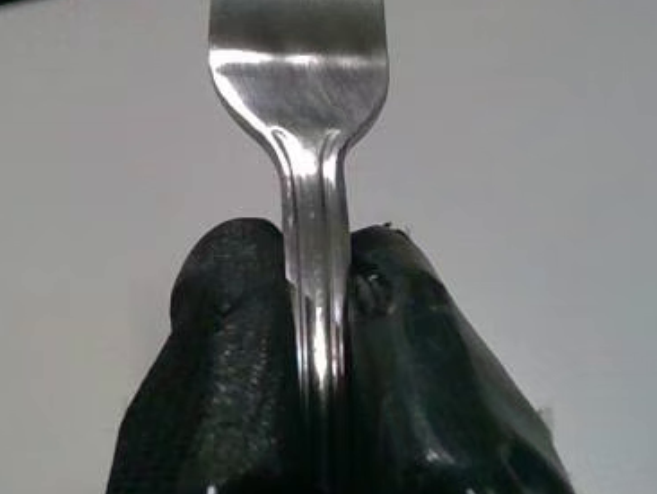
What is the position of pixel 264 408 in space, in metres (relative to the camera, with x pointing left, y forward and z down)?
(0.006, 0.063, 0.014)

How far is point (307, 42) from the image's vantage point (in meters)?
0.112

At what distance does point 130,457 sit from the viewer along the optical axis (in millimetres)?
62

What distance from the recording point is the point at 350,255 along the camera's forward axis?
8.8 centimetres

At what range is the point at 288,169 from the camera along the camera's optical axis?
10.2 cm

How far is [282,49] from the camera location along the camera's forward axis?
0.114 meters

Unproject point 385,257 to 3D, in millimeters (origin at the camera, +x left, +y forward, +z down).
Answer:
(-6, 81, 1)

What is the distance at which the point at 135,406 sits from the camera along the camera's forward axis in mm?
65

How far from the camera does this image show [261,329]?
72mm

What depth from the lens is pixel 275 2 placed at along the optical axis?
114 mm

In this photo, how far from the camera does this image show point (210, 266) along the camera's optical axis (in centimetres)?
8.5

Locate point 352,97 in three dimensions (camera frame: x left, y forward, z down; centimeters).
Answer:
(-0.4, 11.1, -2.3)

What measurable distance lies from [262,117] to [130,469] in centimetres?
6.1
